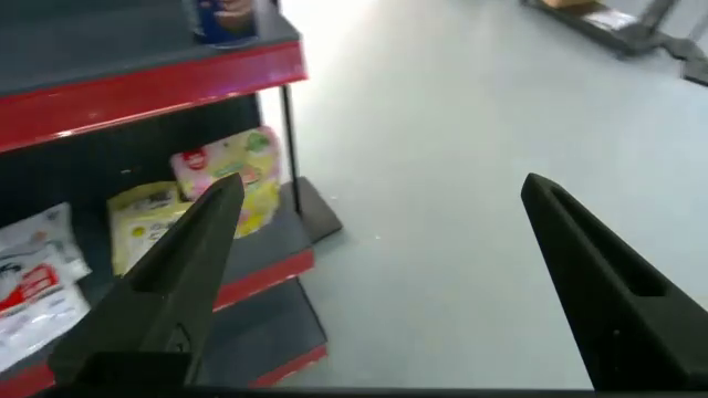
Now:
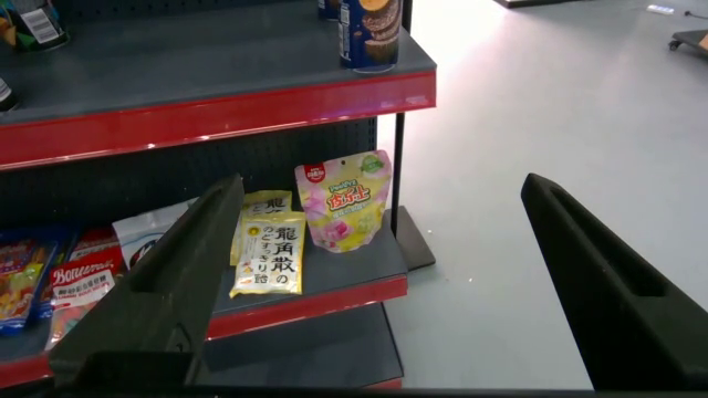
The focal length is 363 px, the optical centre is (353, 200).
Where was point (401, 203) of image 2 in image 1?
[301, 174]
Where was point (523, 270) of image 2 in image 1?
[422, 219]
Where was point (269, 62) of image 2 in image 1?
[106, 42]
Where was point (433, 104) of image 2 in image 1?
[305, 76]
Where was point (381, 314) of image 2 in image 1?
[296, 287]
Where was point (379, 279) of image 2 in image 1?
[285, 256]
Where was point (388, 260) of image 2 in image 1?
[292, 236]
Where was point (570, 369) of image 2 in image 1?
[468, 297]
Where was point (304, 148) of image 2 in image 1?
[182, 133]
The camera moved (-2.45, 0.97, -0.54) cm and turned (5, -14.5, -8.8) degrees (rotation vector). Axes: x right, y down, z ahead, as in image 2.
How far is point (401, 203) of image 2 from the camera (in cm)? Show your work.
Same point in image 1: (301, 174)
Lens distortion: small
With the camera's turn undone = (301, 174) rotated by (-5, 14.5, 8.8) degrees = (395, 205)
Parallax in x = 395 - 401 = -6 px, too small to triangulate
Estimated depth ≈ 159.2 cm
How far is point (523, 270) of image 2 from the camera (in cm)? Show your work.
Same point in image 1: (422, 219)
Lens distortion: small
With the camera's turn undone = (422, 219) rotated by (-5, 14.5, 8.8) degrees = (518, 273)
Parallax in x = 518 - 523 = -5 px, too small to triangulate
Estimated depth ≈ 135.3 cm
